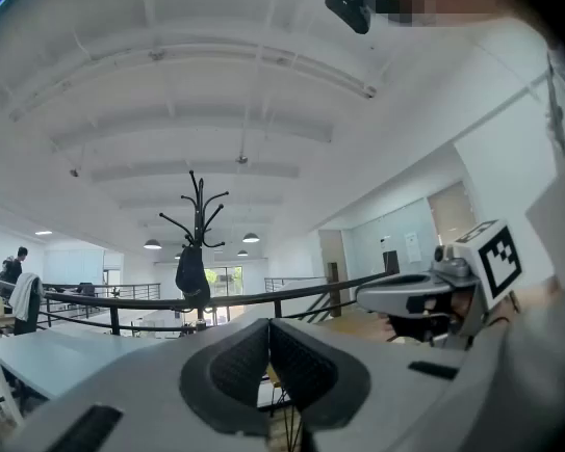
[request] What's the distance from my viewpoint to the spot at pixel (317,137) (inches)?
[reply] 92.1 in.
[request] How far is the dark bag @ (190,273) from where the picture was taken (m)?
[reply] 0.549 m.
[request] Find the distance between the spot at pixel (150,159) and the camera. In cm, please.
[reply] 214.5 cm.
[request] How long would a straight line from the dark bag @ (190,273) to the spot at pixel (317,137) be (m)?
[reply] 2.574 m.
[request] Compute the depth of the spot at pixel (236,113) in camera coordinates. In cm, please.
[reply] 188.6 cm.
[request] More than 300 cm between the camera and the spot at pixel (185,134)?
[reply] No.
